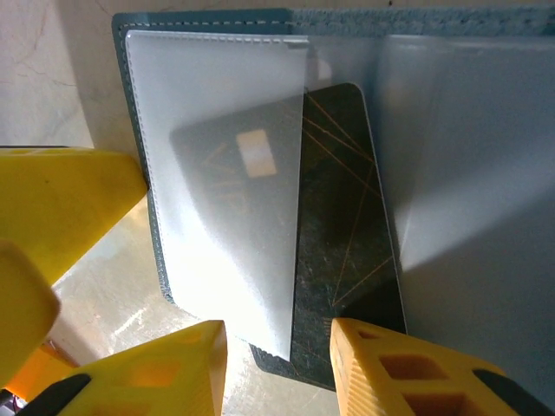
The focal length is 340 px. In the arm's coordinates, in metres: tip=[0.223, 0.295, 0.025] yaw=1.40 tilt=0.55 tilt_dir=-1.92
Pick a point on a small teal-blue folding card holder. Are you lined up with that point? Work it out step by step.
Small teal-blue folding card holder: at (217, 22)
Where the gripper would land: (296, 316)
Error right in the image ≈ -0.020 m
Error up in the image ≈ 0.079 m
Image right, in the arm's axes = (cos(yaw), sin(yaw)) = (cos(1.40), sin(1.40)) = (0.170, 0.985)
Image up, in the arm's axes = (-sin(yaw), cos(yaw)) = (-0.985, 0.170)
Move = error right · image right + error up · image up = -0.020 · (0.170, 0.985) + 0.079 · (-0.985, 0.170) = (-0.081, -0.006) m
New position = tip + move = (0.223, 0.295) + (-0.081, -0.006) = (0.142, 0.289) m
Distance to move = √((-0.081)² + (-0.006)²) = 0.081 m
Lined up (within 0.02 m)? 0.081 ≥ 0.02, so no
